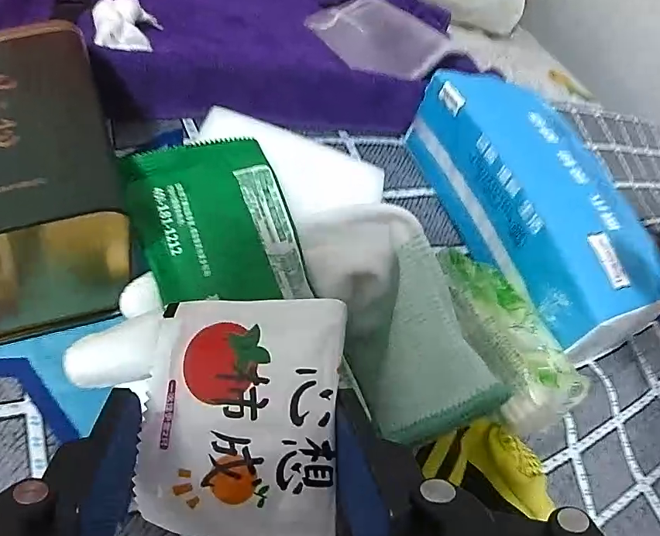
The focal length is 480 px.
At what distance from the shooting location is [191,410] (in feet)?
0.362

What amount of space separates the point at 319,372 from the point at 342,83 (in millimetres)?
177

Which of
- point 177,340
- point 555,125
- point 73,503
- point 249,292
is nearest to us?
point 73,503

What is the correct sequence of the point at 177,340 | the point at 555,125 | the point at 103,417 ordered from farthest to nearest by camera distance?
the point at 555,125 > the point at 177,340 > the point at 103,417

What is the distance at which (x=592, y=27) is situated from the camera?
583 mm

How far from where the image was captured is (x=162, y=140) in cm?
21.9

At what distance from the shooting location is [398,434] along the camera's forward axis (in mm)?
133

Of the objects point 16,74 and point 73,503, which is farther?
point 16,74

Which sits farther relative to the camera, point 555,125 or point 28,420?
point 555,125

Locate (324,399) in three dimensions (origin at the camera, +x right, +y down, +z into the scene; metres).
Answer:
(-0.001, 0.032, 0.113)

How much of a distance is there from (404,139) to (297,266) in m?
0.159

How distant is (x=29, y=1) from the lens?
25.1cm

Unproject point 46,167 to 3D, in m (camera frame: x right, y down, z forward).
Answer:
(-0.080, -0.030, 0.118)

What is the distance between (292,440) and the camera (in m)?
0.108

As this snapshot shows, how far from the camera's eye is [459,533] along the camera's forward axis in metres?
0.067

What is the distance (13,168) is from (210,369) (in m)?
0.082

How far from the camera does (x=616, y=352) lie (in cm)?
23.6

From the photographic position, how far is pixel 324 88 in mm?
241

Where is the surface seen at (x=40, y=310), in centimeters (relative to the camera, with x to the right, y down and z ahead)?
(-9.7, 1.4, 13.9)

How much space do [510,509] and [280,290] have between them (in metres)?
0.114

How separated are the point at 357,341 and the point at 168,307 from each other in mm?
61

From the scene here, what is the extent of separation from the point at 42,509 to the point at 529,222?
0.202 m
